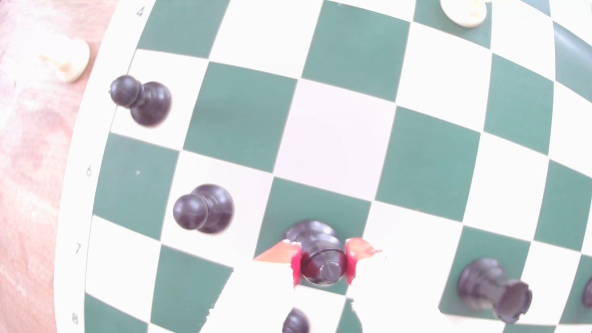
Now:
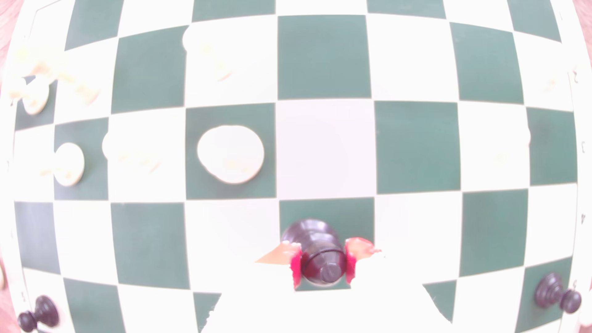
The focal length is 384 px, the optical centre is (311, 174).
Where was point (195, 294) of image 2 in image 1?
[398, 109]
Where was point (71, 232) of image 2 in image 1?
[253, 16]
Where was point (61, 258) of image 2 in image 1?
[219, 41]
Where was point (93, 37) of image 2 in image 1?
out of view
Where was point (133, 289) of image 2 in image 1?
[320, 88]
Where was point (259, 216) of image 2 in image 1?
[475, 57]
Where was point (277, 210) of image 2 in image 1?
[490, 58]
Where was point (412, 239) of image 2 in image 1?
[572, 127]
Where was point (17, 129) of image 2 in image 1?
out of view
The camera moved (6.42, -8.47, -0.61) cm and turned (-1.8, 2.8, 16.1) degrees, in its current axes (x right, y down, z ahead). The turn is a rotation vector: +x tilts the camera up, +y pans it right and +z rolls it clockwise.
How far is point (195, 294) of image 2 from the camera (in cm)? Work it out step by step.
In image 1: (398, 109)
Lens distortion: too large to triangulate
Depth by eye ≈ 14.2 cm
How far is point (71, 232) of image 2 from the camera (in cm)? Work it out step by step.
In image 1: (253, 16)
Lens distortion: too large to triangulate
Depth by eye ≈ 14.0 cm
